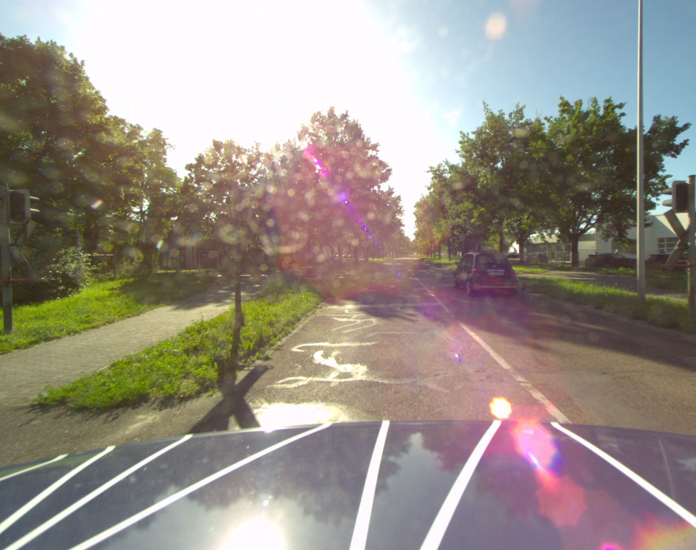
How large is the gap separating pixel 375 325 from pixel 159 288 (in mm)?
13130

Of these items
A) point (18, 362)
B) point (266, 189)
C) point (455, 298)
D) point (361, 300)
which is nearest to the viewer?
point (18, 362)

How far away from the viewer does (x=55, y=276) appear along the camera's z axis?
12.4 metres

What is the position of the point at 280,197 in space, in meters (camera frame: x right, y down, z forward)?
(-5.68, -7.00, 30.01)

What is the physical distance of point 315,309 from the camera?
9903mm

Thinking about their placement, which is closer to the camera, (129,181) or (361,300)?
(361,300)

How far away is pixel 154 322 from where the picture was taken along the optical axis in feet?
29.1

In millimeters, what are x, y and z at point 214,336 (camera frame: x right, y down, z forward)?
(-2328, 1093, 6354)

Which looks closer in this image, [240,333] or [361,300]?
[240,333]

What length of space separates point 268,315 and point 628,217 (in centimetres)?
2684

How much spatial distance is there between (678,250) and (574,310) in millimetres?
2876

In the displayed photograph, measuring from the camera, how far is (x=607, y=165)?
68.1ft

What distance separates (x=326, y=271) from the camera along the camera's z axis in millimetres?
26838

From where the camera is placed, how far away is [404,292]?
12.6m

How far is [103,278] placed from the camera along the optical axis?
18.7 meters

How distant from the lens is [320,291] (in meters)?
13.5

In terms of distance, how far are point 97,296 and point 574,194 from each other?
25848mm

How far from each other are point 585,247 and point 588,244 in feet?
2.08

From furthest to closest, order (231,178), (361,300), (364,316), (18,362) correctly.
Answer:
(231,178), (361,300), (364,316), (18,362)

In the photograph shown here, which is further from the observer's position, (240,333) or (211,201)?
(211,201)

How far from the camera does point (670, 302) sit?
8.48 meters

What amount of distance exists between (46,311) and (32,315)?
1.94ft

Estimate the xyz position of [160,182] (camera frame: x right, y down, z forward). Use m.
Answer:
(-19.04, -9.74, 36.46)
